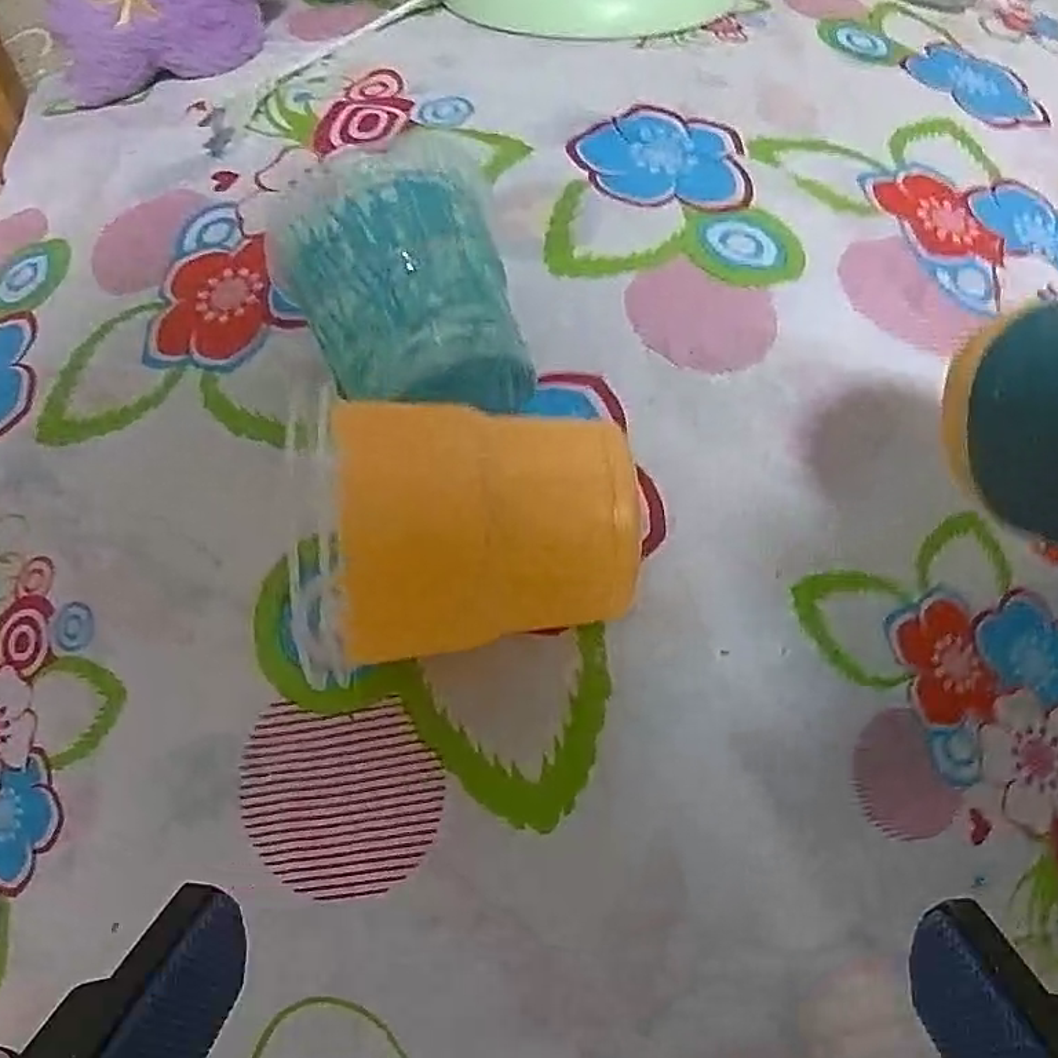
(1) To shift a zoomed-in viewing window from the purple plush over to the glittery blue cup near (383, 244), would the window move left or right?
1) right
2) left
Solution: 1
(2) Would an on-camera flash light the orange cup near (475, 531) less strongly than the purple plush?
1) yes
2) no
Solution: 2
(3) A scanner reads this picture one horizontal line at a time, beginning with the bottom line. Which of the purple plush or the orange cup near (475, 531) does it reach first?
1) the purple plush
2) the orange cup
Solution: 2
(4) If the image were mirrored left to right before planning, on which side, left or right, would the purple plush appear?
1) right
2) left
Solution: 1
